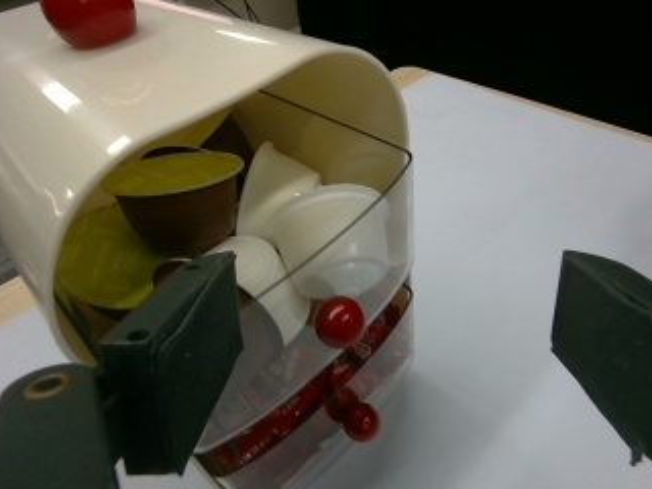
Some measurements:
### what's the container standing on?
a white tabletop

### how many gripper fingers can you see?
there are two gripper fingers in view.

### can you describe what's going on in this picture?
a glossy cream container with clear drawers and shiny red knobs sits on a pale surface, seen between the dark jaws of a gripper. the upper drawer holds brown capsules with yellow-green lids and some white cups, and there are red things in the drawer below. the background at the top right is very dark.

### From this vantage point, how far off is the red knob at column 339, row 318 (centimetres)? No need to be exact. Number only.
14

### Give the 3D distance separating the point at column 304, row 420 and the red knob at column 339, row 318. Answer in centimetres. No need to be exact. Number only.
7

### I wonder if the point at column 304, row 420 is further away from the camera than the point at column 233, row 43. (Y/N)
Y

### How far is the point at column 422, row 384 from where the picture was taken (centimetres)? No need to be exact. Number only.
27

